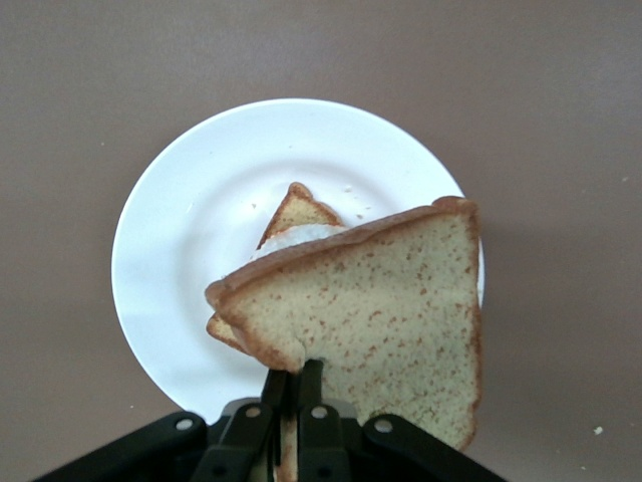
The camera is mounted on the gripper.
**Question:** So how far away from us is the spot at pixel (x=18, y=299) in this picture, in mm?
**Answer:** Roughly 275 mm from the viewpoint.

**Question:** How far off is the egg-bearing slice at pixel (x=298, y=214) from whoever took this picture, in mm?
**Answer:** Estimated at 239 mm.

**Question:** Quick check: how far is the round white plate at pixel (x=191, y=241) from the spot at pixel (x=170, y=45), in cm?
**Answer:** Around 11.9 cm, point to point.

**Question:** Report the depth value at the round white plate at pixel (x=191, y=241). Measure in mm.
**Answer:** 247 mm or so.

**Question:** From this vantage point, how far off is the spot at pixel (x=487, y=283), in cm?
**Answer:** Estimated at 27.1 cm.

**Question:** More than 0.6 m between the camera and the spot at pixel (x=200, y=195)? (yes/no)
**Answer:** No.

